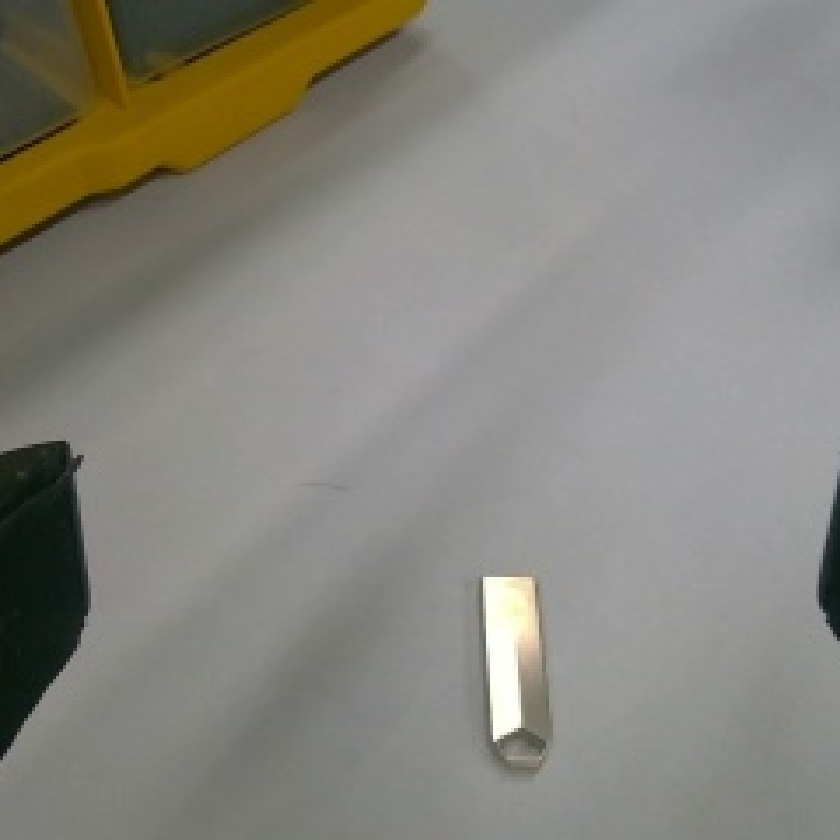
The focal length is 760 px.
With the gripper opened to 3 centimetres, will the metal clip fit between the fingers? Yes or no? Yes
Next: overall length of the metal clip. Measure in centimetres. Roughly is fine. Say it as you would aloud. Four centimetres
